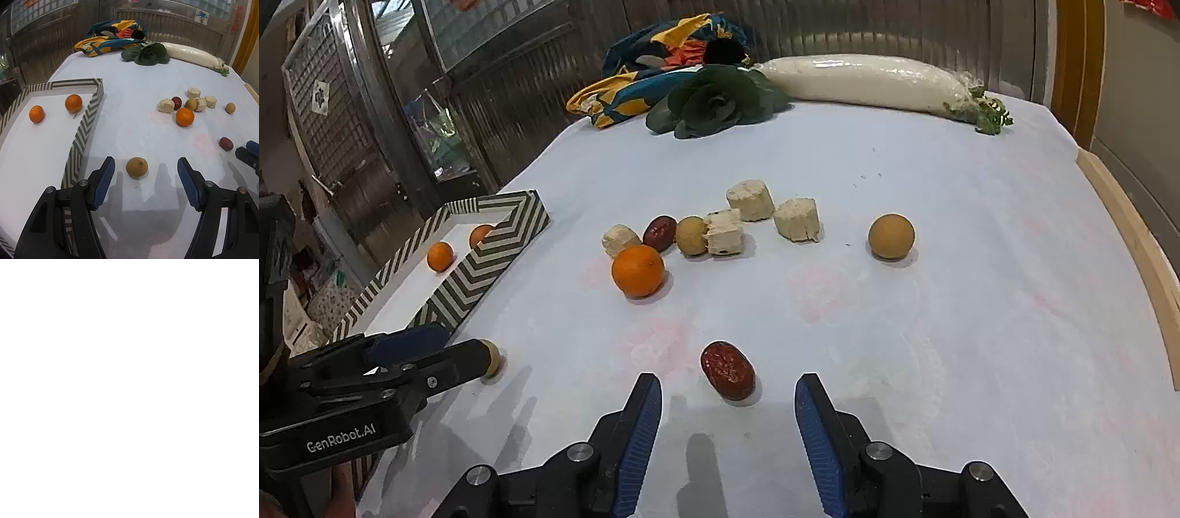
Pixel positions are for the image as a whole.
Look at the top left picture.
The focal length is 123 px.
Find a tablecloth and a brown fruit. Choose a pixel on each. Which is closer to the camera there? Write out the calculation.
Tablecloth: at (139, 123), depth ≈ 19.7 cm
Brown fruit: at (136, 168), depth ≈ 13.1 cm
Depths: 13.1 < 19.7
Answer: brown fruit
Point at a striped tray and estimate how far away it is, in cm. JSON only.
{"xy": [91, 111], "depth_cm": 17.2}
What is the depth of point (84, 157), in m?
0.150
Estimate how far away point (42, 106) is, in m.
0.195
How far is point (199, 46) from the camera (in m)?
0.543
